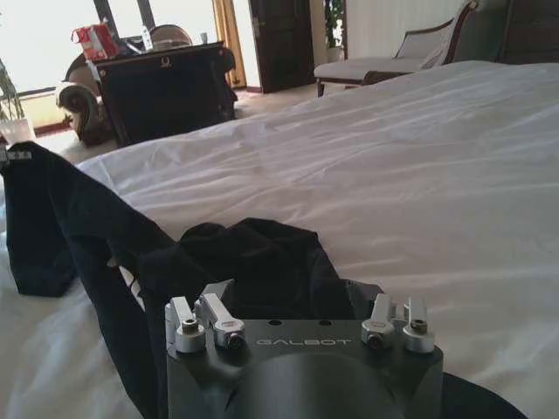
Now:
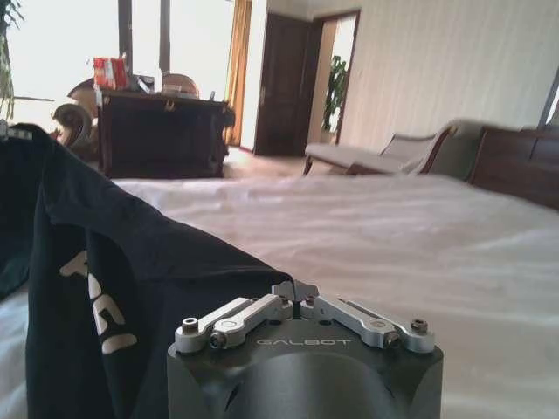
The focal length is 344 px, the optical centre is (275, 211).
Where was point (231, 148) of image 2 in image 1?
[238, 92]
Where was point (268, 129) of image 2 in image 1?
[271, 61]
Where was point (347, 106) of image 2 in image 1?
[349, 15]
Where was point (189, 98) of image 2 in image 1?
[182, 47]
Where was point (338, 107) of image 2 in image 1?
[339, 18]
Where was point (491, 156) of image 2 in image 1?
[522, 25]
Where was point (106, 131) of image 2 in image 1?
[113, 105]
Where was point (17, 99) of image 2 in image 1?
[22, 96]
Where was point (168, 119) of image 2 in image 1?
[167, 76]
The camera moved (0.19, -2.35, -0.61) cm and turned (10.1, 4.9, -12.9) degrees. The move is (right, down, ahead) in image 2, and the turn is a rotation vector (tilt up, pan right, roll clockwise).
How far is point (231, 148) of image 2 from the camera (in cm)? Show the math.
In image 1: (238, 92)
Lens distortion: small
Without the rotation = (238, 92) rotated by (-10.1, -4.9, 12.9) degrees = (230, 147)
Disparity in x = 230 - 231 = -1 px, too small to triangulate
Depth by eye ≈ 526.9 cm
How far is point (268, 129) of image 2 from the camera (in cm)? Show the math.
In image 1: (271, 61)
Lens distortion: small
Without the rotation = (271, 61) rotated by (-10.1, -4.9, 12.9) degrees = (268, 128)
Disparity in y = 128 - 129 = -1 px, too small to triangulate
Depth by eye ≈ 489.6 cm
